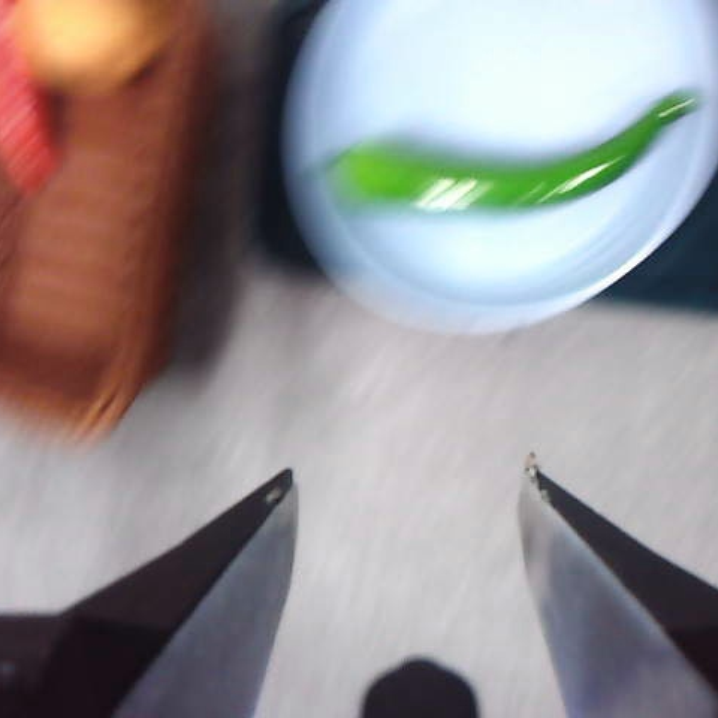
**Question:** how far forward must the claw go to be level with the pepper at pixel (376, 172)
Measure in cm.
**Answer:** 20.9

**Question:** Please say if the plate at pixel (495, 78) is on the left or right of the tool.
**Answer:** right

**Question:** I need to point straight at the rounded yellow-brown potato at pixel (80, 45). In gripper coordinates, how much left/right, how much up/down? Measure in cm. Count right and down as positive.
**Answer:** [-17.6, -9.7]

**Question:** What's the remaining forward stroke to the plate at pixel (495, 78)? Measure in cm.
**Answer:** 23.7

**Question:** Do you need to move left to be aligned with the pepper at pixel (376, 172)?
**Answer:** Yep

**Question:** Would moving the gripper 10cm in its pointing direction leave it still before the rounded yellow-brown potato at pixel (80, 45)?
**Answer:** Yep

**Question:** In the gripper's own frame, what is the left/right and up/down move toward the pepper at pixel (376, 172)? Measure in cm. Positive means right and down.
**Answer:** [-1.5, -3.9]

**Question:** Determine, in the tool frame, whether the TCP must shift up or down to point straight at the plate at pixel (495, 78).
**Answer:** up

